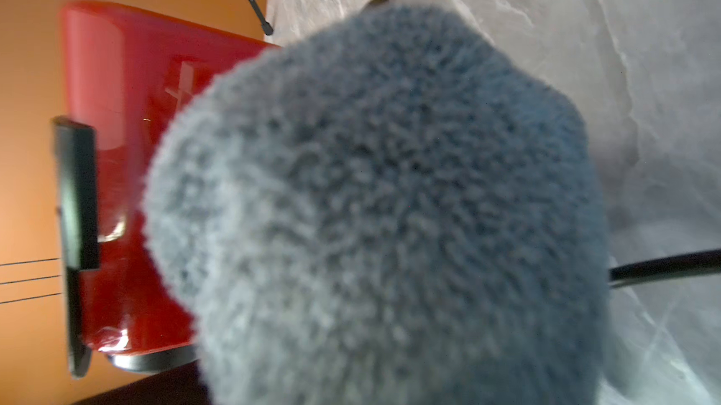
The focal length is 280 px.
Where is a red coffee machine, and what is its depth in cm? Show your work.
Position in the image: (141, 59)
Opposite edges: (79, 376), (170, 18)
Size in pixels = sqrt((170 - 79)**2 + (376 - 18)**2) = 369 px
Actual size ~ 20.1 cm
Depth = focal length * actual size / size in pixels = 280 * 20.1 / 369 = 15.3 cm
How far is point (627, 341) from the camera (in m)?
0.121
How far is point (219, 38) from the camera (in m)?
0.156
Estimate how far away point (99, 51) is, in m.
0.138
